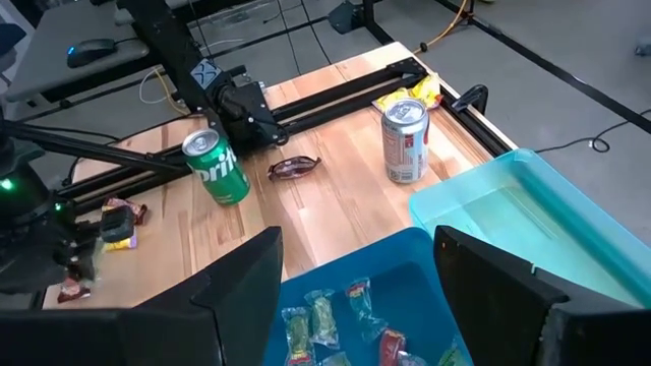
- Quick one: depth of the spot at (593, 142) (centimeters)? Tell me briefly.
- The distance between the lens and the spot at (593, 142) is 155.2 centimeters.
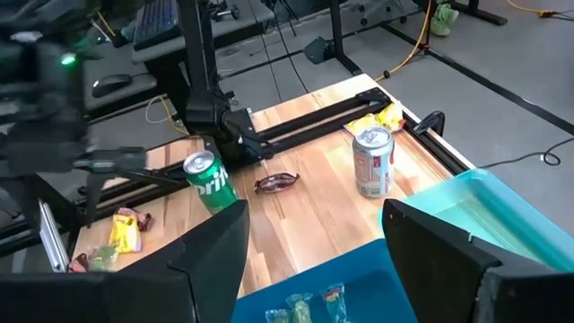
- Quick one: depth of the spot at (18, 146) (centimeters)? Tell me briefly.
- The distance between the lens and the spot at (18, 146) is 26.4 centimeters.
